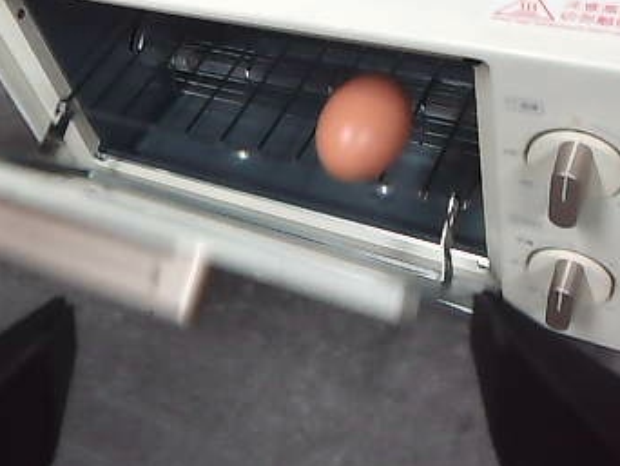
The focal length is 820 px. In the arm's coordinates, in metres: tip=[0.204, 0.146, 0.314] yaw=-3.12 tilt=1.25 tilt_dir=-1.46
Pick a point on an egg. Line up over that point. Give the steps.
Egg: pixel (365, 126)
Going straight down, the gripper lands: below the image
Gap right in the image ≈ 0.004 m
Gap up in the image ≈ 0.222 m
Image right, in the arm's axes = (cos(yaw), sin(yaw)) = (cos(-3.12), sin(-3.12)) = (-1.000, -0.022)
Image up, in the arm's axes = (-sin(yaw), cos(yaw)) = (0.022, -1.000)
Move = gap right · image right + gap up · image up = 0.004 · (-1.000, -0.022) + 0.222 · (0.022, -1.000) = (0.001, -0.222) m
Goal = tip + move = (0.204, 0.146) + (0.001, -0.222) = (0.205, -0.076) m
Distance to move = √(0.001² + (-0.222)²) = 0.222 m
Lined up before moving (within 0.02 m)? 0.222 ≥ 0.02, so no
